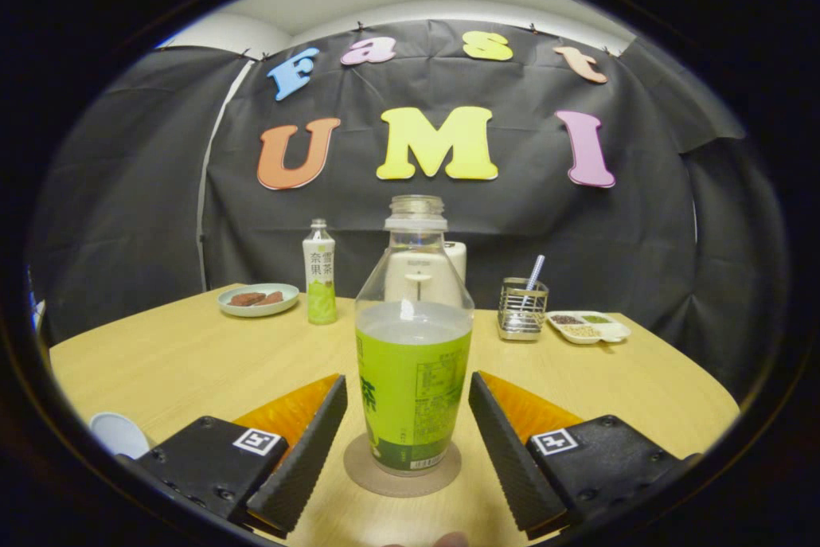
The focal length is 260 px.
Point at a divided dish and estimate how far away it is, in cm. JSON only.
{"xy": [589, 326], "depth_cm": 39.9}
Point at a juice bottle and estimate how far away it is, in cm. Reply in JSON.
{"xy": [414, 360], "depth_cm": 11.3}
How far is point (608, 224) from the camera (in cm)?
54.1
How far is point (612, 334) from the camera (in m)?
0.344
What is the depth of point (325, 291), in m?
0.452
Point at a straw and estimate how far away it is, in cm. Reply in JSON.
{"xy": [536, 271], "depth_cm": 44.9}
